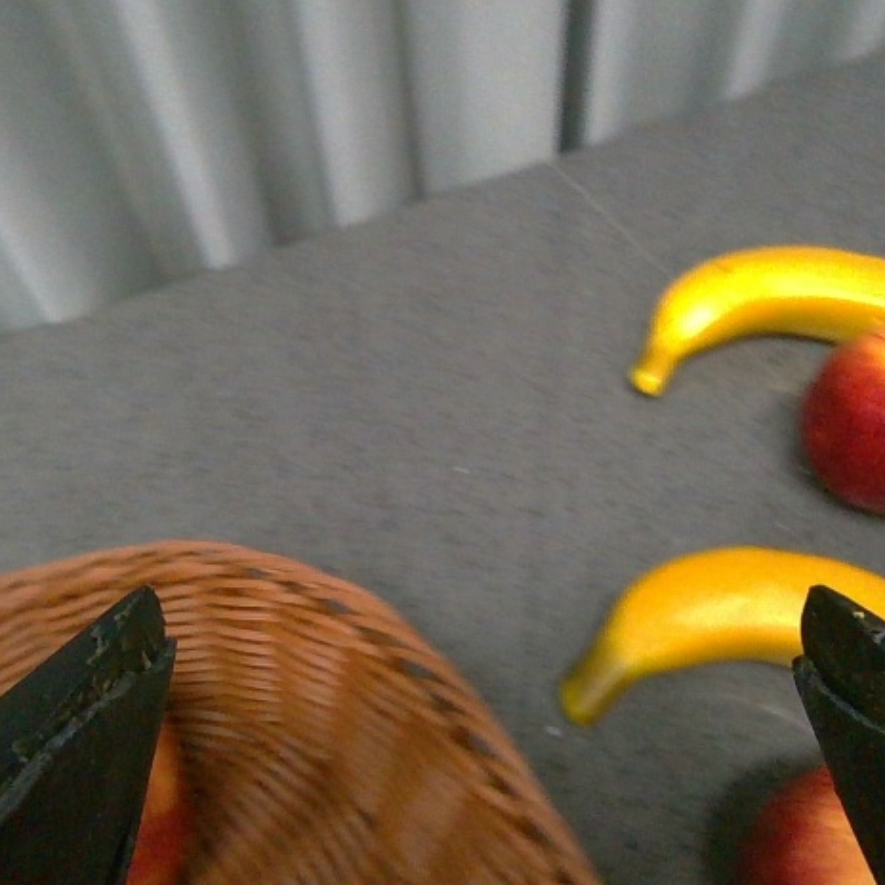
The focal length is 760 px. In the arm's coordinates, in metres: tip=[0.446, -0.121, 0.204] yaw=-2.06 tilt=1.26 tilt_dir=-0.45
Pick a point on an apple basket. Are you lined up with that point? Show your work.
Apple basket: pixel (348, 761)
Going straight down, the gripper lands at: (481, 847)
Offset right in the picture ≈ -0.040 m
Offset up in the picture ≈ 0.032 m
Picture right, in the arm's axes = (cos(yaw), sin(yaw)) = (cos(-2.06), sin(-2.06)) = (-0.470, -0.883)
Picture up, in the arm's axes = (-sin(yaw), cos(yaw)) = (0.883, -0.470)
Move = offset right × picture right + offset up × picture up = -0.040 × (-0.470, -0.883) + 0.032 × (0.883, -0.470) = (0.047, 0.020) m
Goal = tip + move = (0.446, -0.121) + (0.047, 0.020) = (0.493, -0.101) m
Distance to move = √(0.047² + 0.020²) = 0.051 m
Lined up (within 0.02 m)? 0.051 ≥ 0.02, so no
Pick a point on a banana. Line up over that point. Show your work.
Banana: pixel (813, 292)
Going straight down, the gripper lands at: (481, 847)
Offset right in the picture ≈ 0.166 m
Offset up in the picture ≈ 0.230 m
Picture right, in the arm's axes = (cos(yaw), sin(yaw)) = (cos(-2.06), sin(-2.06)) = (-0.470, -0.883)
Picture up, in the arm's axes = (-sin(yaw), cos(yaw)) = (0.883, -0.470)
Move = offset right × picture right + offset up × picture up = 0.166 × (-0.470, -0.883) + 0.230 × (0.883, -0.470) = (0.125, -0.255) m
Goal = tip + move = (0.446, -0.121) + (0.125, -0.255) = (0.571, -0.376) m
Distance to move = √(0.125² + (-0.255)²) = 0.284 m
Lined up to begin with (within 0.02 m)? 0.284 ≥ 0.02, so no
